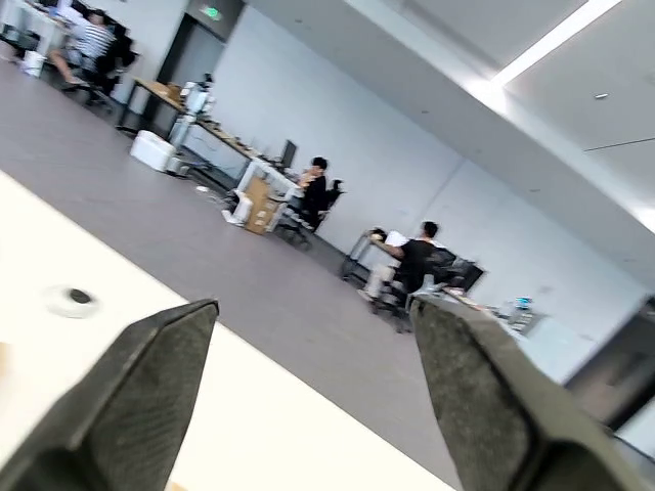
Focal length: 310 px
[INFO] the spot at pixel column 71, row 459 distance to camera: 4.9 centimeters.
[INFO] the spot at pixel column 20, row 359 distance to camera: 26.7 centimeters.
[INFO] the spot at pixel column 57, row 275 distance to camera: 36.8 centimeters.
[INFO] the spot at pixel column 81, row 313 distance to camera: 34.2 centimeters.
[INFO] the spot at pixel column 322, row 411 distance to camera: 41.7 centimeters.
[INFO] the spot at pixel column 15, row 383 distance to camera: 25.0 centimeters.
